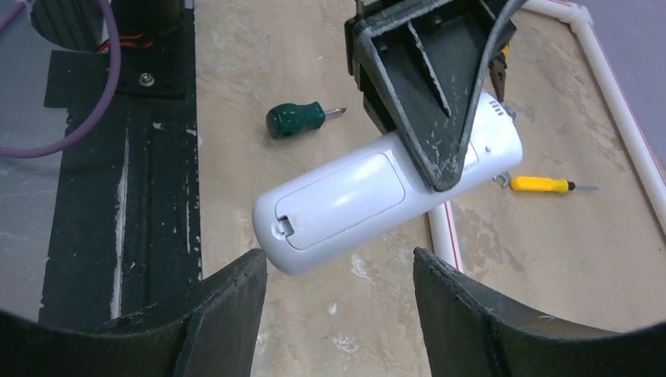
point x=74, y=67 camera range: 35.5cm
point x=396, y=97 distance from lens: 17.0cm
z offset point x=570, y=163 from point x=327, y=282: 17.1cm
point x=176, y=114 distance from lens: 36.8cm
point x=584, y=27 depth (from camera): 64.9cm
